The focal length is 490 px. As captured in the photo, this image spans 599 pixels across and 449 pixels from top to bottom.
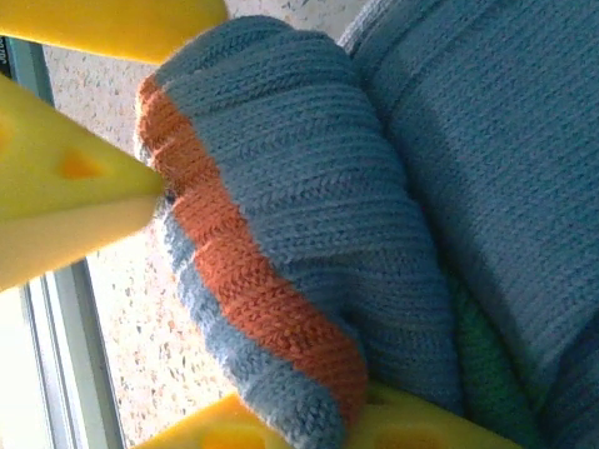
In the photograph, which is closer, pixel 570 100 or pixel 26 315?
pixel 570 100

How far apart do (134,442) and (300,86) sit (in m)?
0.172

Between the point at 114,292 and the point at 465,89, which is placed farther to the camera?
the point at 114,292

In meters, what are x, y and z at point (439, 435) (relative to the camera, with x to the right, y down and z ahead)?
(0.020, 0.030, 0.069)

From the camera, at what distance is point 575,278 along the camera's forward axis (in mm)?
71

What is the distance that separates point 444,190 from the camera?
0.086 m

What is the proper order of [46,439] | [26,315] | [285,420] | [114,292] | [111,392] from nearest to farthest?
[285,420], [114,292], [111,392], [46,439], [26,315]

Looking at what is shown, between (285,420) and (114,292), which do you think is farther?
(114,292)

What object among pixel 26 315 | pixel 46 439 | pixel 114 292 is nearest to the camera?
pixel 114 292

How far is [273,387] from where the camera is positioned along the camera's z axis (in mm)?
67

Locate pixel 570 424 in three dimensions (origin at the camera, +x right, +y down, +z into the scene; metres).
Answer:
(0.043, 0.032, 0.076)

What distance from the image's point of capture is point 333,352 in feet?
0.226

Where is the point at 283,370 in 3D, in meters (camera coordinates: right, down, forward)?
(-0.002, 0.020, 0.067)

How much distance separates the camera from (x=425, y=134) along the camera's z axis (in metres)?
0.088

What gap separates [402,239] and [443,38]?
0.039 m

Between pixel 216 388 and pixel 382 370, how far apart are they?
92mm

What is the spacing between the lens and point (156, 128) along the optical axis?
87 millimetres

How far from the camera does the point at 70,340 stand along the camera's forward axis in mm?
253

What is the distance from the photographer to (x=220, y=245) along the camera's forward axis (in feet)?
0.248

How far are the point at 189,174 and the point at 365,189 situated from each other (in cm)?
2.9

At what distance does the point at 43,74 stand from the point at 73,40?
22.7 cm

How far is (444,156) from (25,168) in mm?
65

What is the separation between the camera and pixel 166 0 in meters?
0.093
